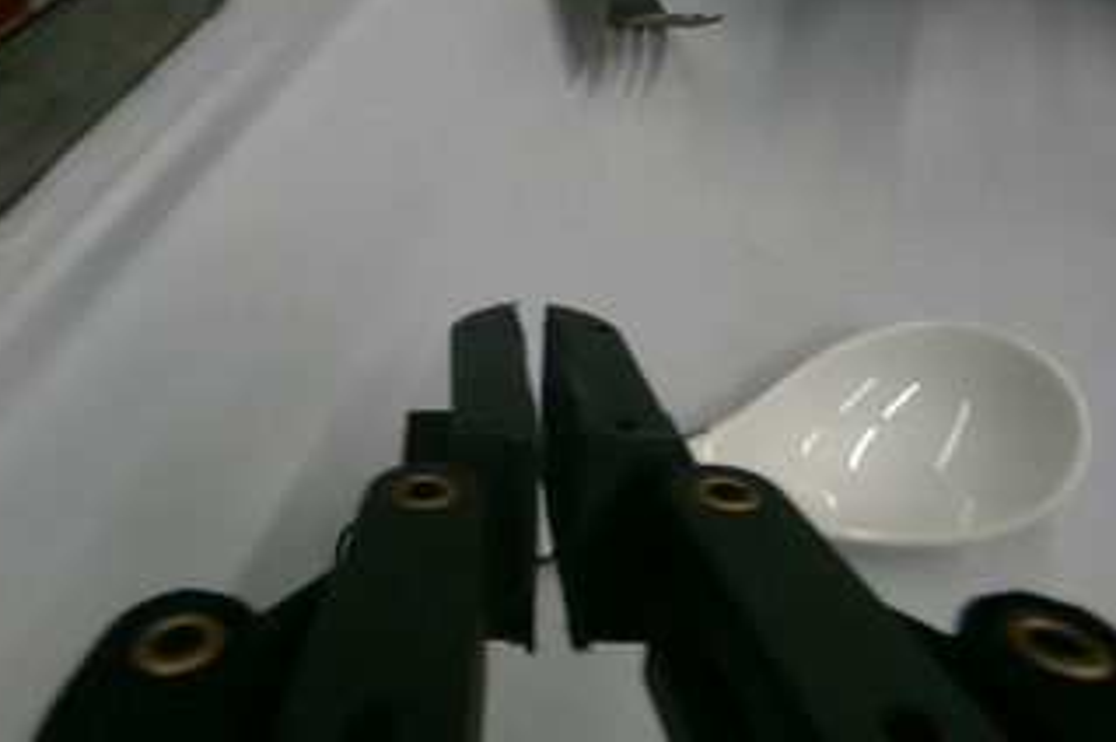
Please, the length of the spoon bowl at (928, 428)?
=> 6.8 cm
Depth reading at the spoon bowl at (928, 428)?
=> 14.4 cm
